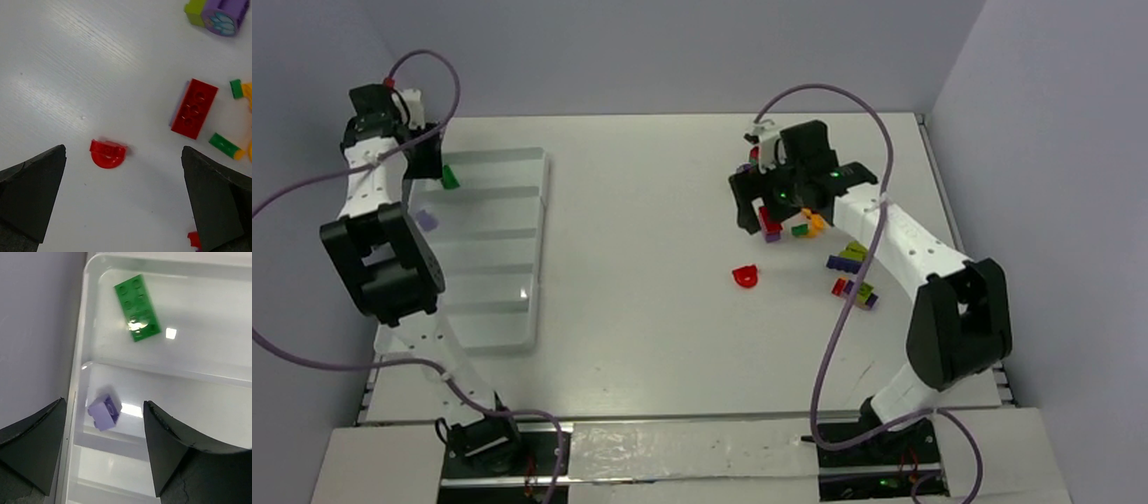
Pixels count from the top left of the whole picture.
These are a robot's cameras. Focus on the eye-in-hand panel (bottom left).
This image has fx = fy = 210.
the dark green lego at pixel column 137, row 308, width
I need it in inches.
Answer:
My estimate is 1.2 inches.
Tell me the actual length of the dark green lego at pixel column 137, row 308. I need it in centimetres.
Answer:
6.3 centimetres or so.
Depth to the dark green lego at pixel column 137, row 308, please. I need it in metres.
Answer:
Around 0.216 metres.
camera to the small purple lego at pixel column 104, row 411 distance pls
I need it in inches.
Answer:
The depth is 8.8 inches.
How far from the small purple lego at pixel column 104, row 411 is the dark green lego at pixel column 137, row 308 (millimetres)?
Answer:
They're about 116 millimetres apart.
